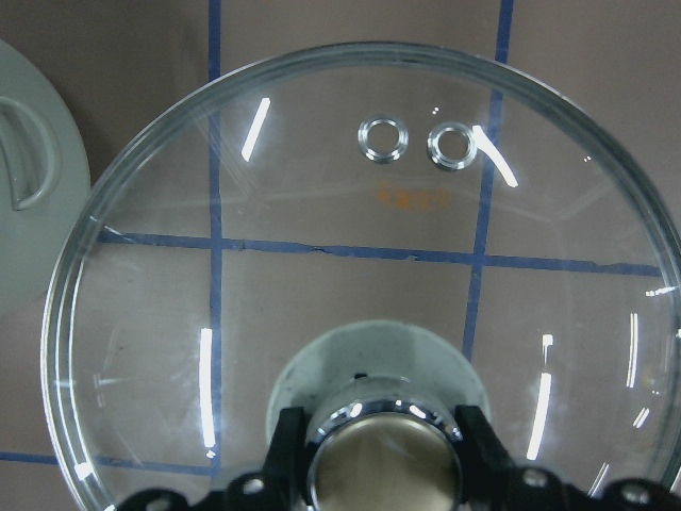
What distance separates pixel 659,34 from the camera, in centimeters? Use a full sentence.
Relative to the camera, pixel 659,34 sits at a depth of 39.9 cm.
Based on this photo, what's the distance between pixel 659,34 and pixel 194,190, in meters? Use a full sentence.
The segment joining pixel 659,34 and pixel 194,190 has a length of 0.408 m.
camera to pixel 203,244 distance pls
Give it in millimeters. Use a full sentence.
Pixel 203,244 appears at a camera distance of 453 mm.
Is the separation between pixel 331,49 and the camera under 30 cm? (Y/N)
Y
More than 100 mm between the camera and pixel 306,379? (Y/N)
Y
